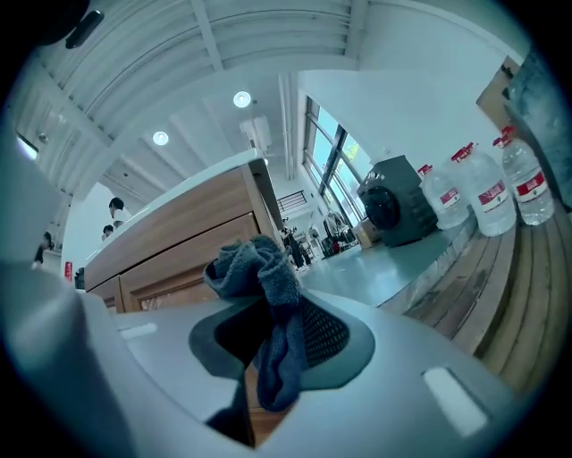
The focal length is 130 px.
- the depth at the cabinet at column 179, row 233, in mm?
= 151
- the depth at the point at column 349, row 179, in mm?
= 3550
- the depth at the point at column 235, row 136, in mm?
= 5119
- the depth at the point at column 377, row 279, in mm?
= 764
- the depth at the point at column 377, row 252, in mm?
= 1546
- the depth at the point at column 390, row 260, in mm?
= 971
